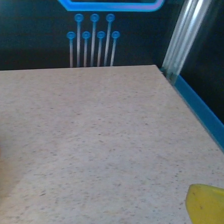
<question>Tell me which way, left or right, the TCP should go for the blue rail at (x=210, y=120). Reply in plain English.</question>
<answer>Looks like right.</answer>
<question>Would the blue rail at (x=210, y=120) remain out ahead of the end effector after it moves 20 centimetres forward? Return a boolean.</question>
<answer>true</answer>
